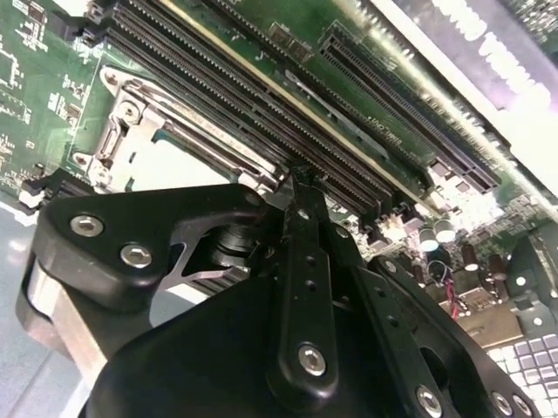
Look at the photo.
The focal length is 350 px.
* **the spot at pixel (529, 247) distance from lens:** 0.16 metres
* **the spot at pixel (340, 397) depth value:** 0.06 metres
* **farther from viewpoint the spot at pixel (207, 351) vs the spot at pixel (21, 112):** the spot at pixel (21, 112)
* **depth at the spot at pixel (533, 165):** 0.06 metres
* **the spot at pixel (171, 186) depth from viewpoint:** 0.17 metres
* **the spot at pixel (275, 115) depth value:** 0.14 metres
